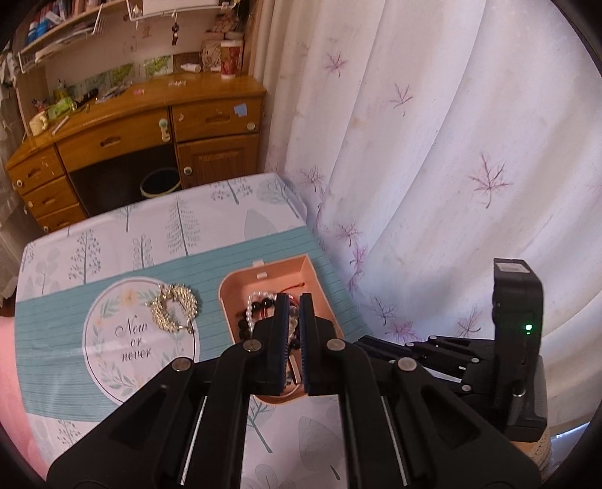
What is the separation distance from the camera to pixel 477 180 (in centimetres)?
21.7

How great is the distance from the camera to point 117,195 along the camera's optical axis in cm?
74.9

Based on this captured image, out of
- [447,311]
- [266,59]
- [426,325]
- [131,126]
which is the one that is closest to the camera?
[447,311]

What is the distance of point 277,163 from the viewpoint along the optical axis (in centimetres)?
79.0

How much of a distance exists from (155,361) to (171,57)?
131.3cm

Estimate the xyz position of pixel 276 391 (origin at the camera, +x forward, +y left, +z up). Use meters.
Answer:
(0.066, 0.007, -0.052)

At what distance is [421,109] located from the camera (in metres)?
0.284

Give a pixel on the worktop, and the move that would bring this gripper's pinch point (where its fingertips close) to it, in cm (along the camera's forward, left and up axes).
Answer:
[112,240], offset (19.9, 33.8, 2.7)

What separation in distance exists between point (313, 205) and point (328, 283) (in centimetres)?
39.9

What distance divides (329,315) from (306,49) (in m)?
0.651

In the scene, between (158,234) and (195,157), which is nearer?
(158,234)

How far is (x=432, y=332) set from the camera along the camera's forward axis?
0.392 meters

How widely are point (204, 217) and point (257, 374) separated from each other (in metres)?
0.374

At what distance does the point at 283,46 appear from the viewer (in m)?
0.535

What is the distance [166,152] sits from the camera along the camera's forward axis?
0.739m

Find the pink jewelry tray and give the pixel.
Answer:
[318,280]

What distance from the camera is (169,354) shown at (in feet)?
0.813

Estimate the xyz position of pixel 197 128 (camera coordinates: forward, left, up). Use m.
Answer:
(0.721, 0.357, 0.396)

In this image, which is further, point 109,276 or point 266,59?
point 266,59

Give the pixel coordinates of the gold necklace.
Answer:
(173, 308)
